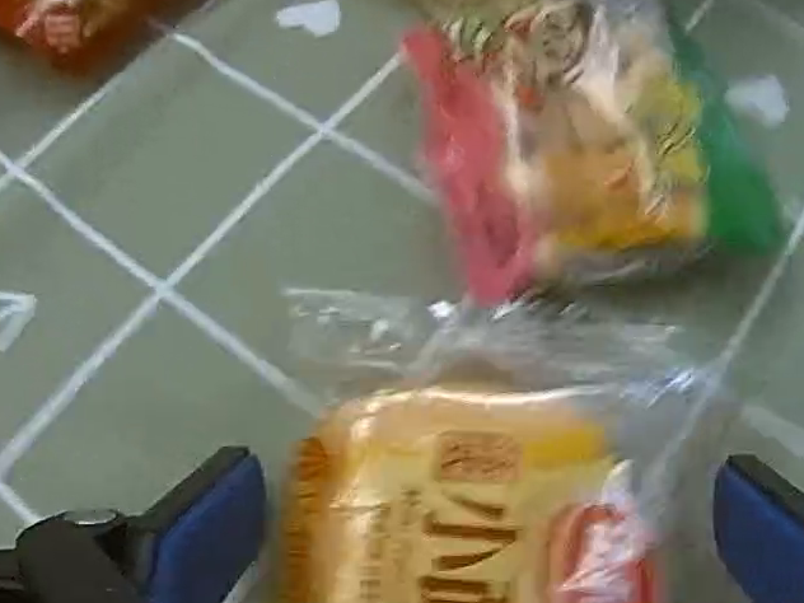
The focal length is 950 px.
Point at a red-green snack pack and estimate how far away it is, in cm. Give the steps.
Pixel: (584, 144)
Edge pixels: (431, 171), (729, 110)
Apparent span = √((729 - 431)² + (171 - 110)²) = 304 px
Actual span ≈ 6.4 cm
Distance from the camera = focal length × actual span / apparent span = 950 × 6.4 / 304 = 20.0 cm
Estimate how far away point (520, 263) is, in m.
0.179
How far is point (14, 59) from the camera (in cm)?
20.3
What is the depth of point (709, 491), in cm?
17.1
